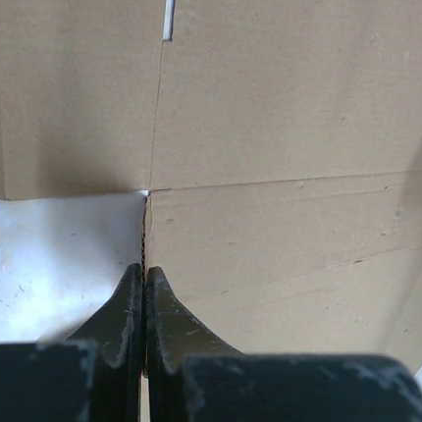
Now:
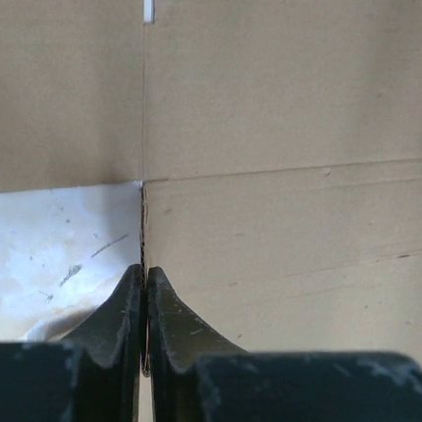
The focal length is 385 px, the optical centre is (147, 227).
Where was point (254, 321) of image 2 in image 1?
[239, 326]
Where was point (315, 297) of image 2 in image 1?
[289, 301]
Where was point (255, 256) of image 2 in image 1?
[244, 264]
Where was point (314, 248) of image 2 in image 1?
[291, 256]
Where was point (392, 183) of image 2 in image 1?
[352, 196]
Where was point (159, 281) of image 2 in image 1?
on the gripper
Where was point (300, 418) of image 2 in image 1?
on the gripper
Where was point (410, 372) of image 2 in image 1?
on the gripper
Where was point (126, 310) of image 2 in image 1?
on the gripper
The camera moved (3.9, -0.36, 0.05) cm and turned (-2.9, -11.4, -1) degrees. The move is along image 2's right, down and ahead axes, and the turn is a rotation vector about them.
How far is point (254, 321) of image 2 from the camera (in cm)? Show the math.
In image 1: (239, 326)
Lens distortion: small
Without the rotation = (239, 326) rotated by (2.9, 11.4, 1) degrees = (322, 314)
Parallax in x = 322 - 254 = 68 px
Pixels from centre = 322 - 147 = 175 px
Depth = (focal length · move right - pixels from centre · move ahead) / parallax = (385 · 3.9 - 175 · 0.05) / 68 = (1501.5 - 8.75) / 68 = 1492.75 / 68 = 22.0 cm
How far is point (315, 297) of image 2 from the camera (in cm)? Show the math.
In image 1: (289, 301)
Lens distortion: small
Without the rotation = (289, 301) rotated by (2.9, 11.4, 1) degrees = (381, 291)
Parallax in x = 381 - 315 = 66 px
Pixels from centre = 381 - 147 = 234 px
Depth = (focal length · move right - pixels from centre · move ahead) / parallax = (385 · 3.9 - 234 · 0.05) / 66 = (1501.5 - 11.7) / 66 = 1489.8 / 66 = 22.6 cm
